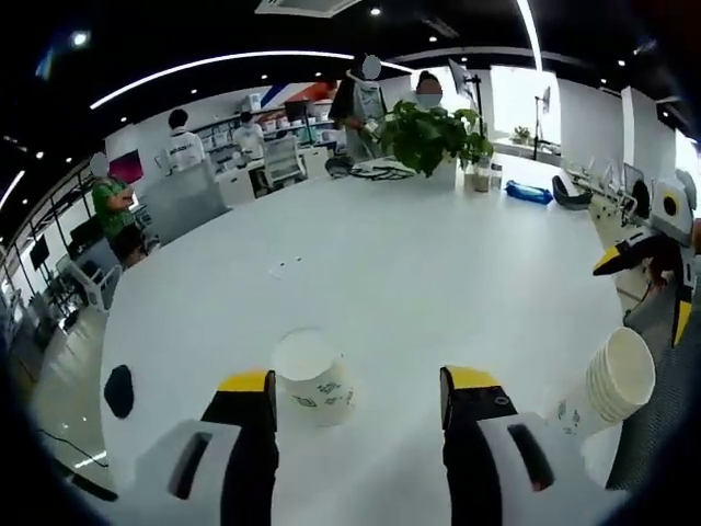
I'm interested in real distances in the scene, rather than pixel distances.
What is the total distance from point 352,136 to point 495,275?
1.402 m

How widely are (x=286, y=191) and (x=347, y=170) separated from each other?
293 mm

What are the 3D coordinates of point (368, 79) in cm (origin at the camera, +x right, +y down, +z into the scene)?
(9.0, -131.3, 128.2)

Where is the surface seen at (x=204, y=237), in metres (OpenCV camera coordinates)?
(-0.509, -0.085, 0.654)

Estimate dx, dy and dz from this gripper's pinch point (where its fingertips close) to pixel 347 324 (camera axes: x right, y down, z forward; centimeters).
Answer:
(-0.8, 3.0, 16.7)

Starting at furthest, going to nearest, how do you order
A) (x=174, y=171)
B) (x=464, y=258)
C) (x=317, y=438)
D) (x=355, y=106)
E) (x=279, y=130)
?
(x=279, y=130) > (x=174, y=171) > (x=355, y=106) > (x=464, y=258) > (x=317, y=438)

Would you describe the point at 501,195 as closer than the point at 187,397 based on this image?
No

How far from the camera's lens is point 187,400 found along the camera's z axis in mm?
194

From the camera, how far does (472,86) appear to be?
1.578 meters

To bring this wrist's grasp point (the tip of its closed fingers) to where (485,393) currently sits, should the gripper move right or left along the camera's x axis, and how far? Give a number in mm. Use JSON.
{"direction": "right", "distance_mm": 57}

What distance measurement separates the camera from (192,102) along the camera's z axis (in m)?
3.070

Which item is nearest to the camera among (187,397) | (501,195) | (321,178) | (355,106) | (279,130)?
(187,397)

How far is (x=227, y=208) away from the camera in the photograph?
1.214 meters

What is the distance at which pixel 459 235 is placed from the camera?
45.0 cm

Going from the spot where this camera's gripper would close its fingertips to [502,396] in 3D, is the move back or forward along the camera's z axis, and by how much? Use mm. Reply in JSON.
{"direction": "back", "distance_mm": 54}

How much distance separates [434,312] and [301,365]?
0.641 feet

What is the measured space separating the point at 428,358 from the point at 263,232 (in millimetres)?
517

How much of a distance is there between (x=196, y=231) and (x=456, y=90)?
2.087 metres

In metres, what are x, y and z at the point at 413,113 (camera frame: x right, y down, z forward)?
(0.181, -0.469, 0.606)

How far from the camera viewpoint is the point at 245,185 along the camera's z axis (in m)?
2.438

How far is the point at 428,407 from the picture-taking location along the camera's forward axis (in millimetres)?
184

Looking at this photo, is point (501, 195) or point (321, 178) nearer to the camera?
point (501, 195)

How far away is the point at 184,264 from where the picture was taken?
0.509 meters

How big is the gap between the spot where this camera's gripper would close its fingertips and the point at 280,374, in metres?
0.065

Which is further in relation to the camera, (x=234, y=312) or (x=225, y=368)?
(x=234, y=312)

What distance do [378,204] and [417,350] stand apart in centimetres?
48.4

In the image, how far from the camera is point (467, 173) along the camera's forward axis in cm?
70.9
